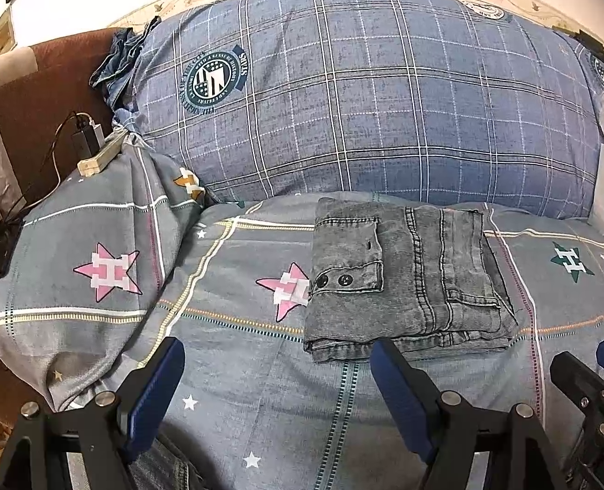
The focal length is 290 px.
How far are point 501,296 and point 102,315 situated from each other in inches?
19.87

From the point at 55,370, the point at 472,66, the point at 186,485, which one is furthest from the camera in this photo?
the point at 472,66

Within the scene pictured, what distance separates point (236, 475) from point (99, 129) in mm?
700

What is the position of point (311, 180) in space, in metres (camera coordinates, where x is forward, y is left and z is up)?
(0.555, -0.019, 0.129)

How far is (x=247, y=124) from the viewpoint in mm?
525

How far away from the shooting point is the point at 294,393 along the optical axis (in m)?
0.250

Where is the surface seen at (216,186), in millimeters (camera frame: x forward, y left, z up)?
(592, 184, 129)

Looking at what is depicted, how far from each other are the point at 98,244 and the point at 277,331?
12.10 inches

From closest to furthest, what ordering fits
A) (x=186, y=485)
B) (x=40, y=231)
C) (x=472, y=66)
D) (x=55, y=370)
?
(x=186, y=485)
(x=55, y=370)
(x=40, y=231)
(x=472, y=66)

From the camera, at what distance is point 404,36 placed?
1.384 ft

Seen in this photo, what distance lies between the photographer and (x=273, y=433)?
0.224 meters

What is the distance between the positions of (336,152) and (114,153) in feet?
1.622

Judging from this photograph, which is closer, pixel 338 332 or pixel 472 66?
pixel 338 332

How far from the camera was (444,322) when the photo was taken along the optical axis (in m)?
0.235

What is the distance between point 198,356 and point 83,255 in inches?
9.46

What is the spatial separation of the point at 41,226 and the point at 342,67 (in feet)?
2.036

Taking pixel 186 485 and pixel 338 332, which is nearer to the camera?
pixel 186 485

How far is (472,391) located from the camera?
0.731 ft

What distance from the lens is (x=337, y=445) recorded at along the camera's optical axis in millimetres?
210

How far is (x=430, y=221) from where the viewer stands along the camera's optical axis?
0.329m

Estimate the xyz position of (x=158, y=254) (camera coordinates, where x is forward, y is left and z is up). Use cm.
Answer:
(41.8, 23.1, -1.2)

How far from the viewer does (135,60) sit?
495 mm

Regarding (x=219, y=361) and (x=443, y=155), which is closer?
(x=219, y=361)
